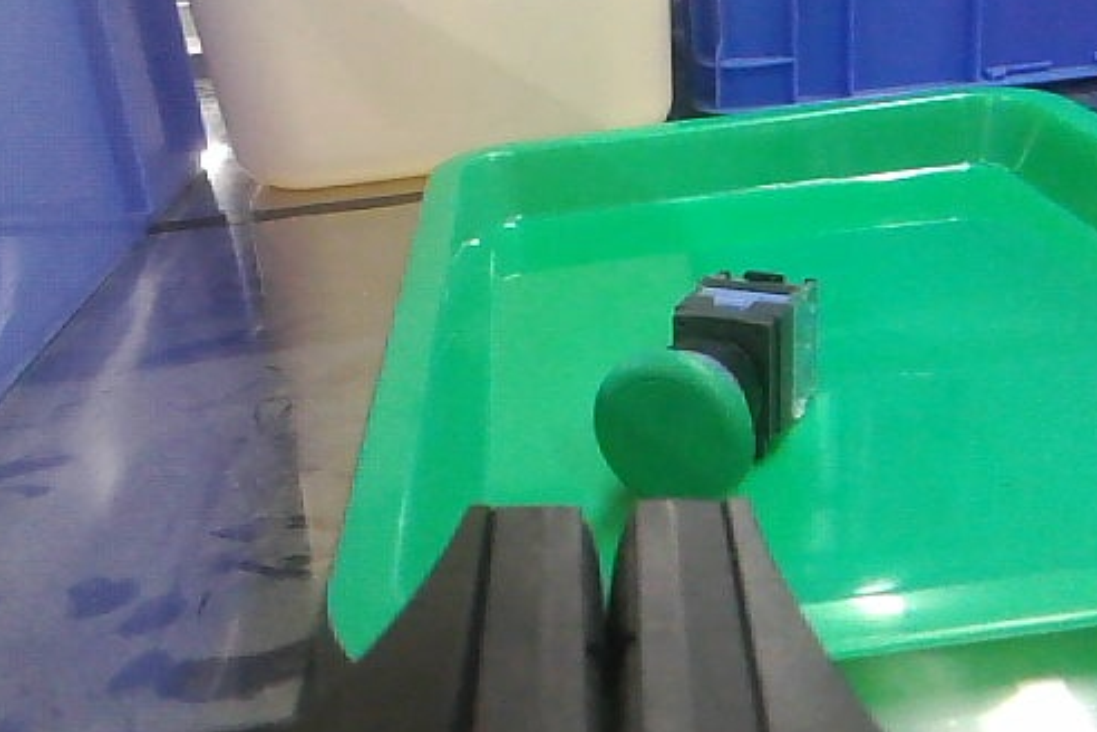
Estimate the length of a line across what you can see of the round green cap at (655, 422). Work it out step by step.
True span ≈ 3.7 cm
Edges: (596, 422), (752, 422)
Span in the image = 752 - 596 = 156 px
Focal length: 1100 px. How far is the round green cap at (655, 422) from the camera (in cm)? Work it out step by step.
Distance = focal length · true span / span in the image = 1100 · 3.7 / 156 = 26.1 cm
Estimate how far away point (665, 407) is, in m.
0.251
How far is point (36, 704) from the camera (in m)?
0.228
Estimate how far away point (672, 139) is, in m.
0.468
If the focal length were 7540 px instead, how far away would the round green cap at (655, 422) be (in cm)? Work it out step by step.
Distance = focal length · true span / span in the image = 7540 · 3.7 / 156 = 178.8 cm
